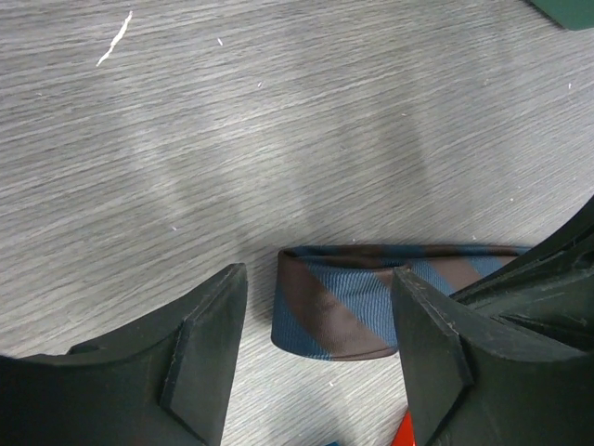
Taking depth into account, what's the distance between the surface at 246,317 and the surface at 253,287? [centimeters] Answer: 1.6 cm
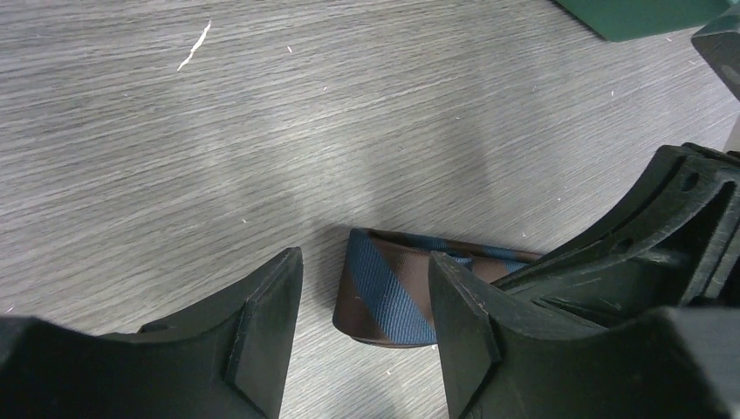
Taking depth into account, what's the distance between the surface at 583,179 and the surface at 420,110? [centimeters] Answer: 16.5 cm
